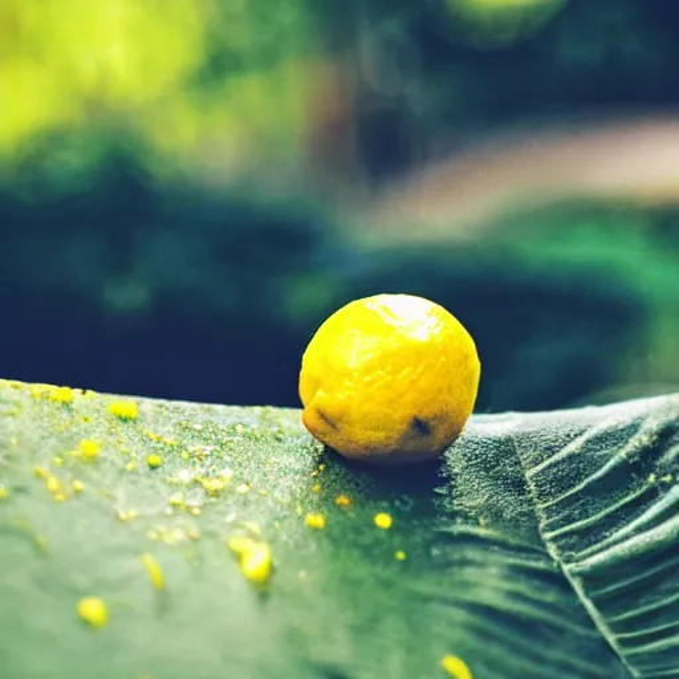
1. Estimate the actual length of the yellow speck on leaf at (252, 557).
1.6 cm
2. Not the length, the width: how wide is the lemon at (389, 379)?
5.6 cm
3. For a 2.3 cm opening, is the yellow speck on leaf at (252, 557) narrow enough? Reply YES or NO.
YES
